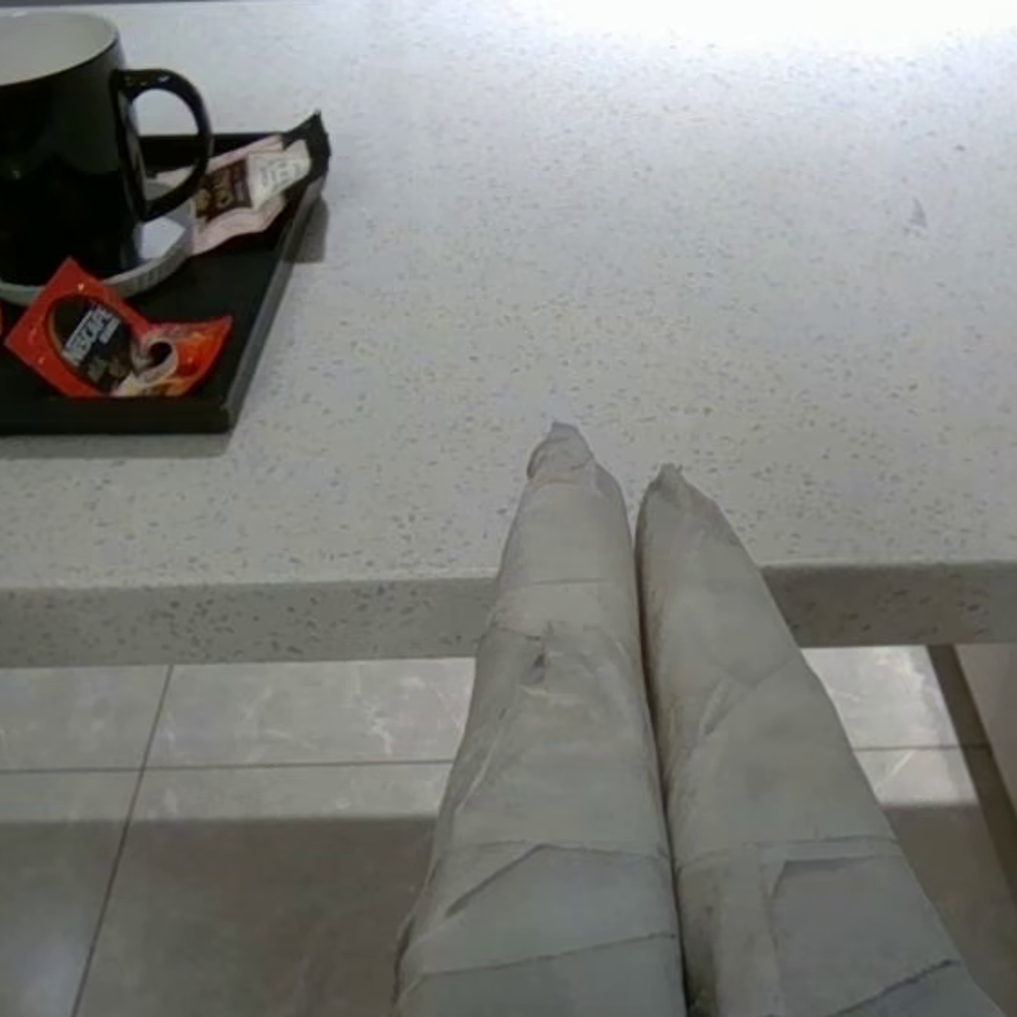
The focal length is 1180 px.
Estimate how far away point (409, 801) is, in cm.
135.9
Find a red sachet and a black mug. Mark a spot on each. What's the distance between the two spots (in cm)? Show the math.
Red sachet: at (84, 340), depth ≈ 44.7 cm
Black mug: at (11, 86), depth ≈ 43.2 cm
Difference across the image ≈ 9.4 cm
Depth difference = 44.7 - 43.2 = 1.5 cm
Total distance = √(difference across the image² + depth difference²) = √(9.4² + 1.5²) = 9.5 cm
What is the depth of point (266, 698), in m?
1.47
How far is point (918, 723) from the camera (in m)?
1.44
